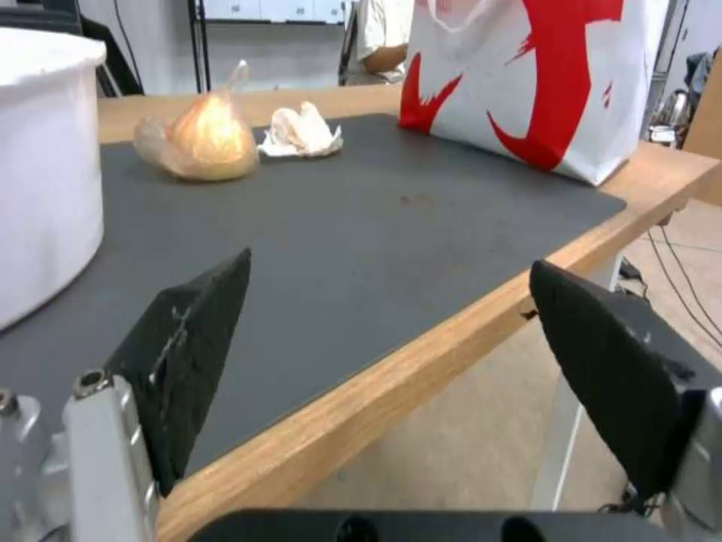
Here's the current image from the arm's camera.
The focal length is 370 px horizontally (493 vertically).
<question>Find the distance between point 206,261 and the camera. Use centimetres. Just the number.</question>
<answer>23.7</answer>
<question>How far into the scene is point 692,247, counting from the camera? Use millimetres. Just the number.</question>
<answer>2382</answer>
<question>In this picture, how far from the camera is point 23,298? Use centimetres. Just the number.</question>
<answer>17.5</answer>
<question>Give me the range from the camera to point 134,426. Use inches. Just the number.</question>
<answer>2.8</answer>
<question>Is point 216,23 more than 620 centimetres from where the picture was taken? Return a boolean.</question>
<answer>false</answer>
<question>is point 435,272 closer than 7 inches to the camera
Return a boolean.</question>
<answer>false</answer>
